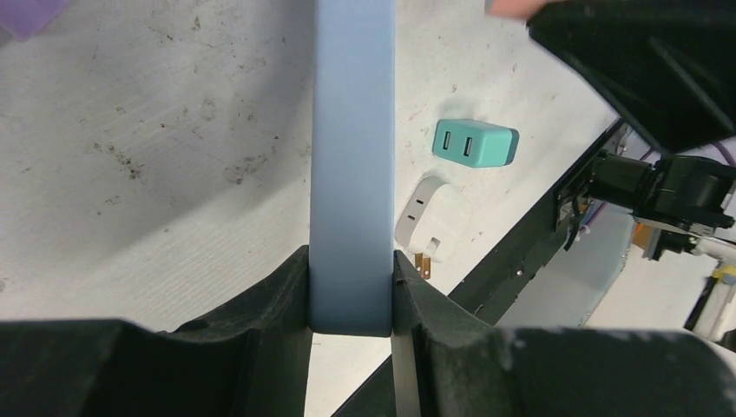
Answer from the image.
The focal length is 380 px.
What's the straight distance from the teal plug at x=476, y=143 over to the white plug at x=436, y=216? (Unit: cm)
about 6.2 cm
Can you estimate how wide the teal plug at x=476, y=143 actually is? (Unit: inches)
about 1.2 in
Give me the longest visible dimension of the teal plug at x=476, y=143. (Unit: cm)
about 5.6 cm
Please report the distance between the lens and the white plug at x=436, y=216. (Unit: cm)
about 27.6 cm
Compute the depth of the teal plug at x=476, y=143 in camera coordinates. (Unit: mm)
about 242 mm
